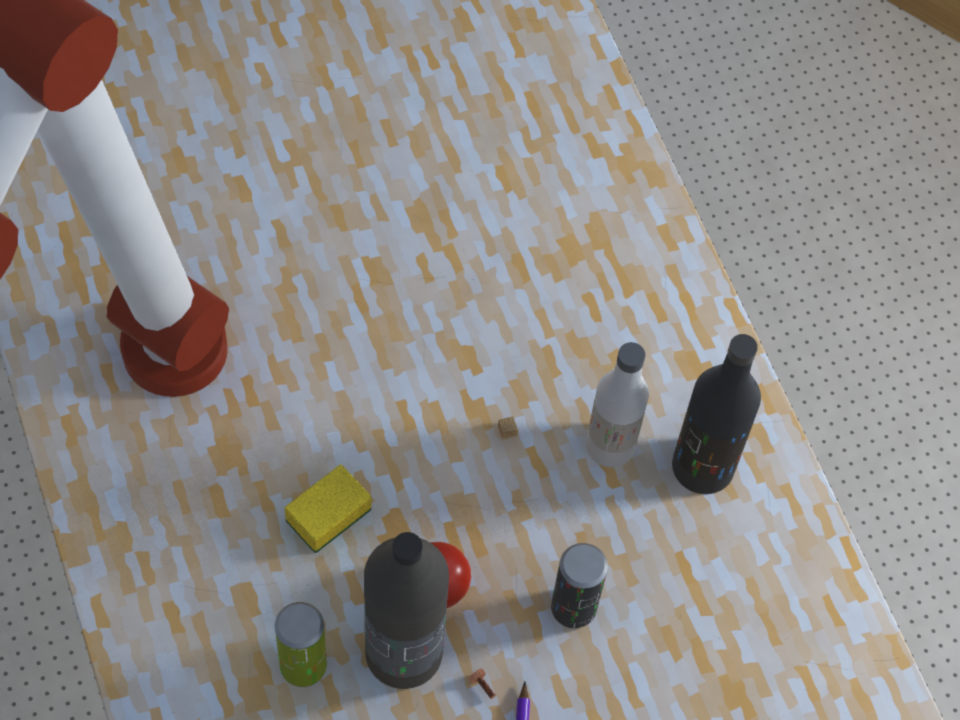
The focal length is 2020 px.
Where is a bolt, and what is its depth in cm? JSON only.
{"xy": [482, 682], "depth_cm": 226.4}
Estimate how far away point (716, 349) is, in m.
2.491
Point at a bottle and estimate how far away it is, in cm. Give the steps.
Position in the image: (718, 421)
Edges: (689, 402), (752, 425)
Apparent size = sqrt((752 - 689)**2 + (425 - 402)**2) = 67 px
True size ~ 7.4 cm
Distance = focal length * true size / apparent size = 2020 * 7.4 / 67 = 223.1 cm
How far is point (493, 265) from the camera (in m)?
2.533
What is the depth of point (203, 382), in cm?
241.9
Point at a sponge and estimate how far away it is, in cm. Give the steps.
Position in the image: (328, 508)
Edges: (297, 532), (359, 483)
Apparent size = sqrt((359 - 297)**2 + (532 - 483)**2) = 79 px
True size ~ 9.2 cm
Distance = focal length * true size / apparent size = 2020 * 9.2 / 79 = 235.2 cm
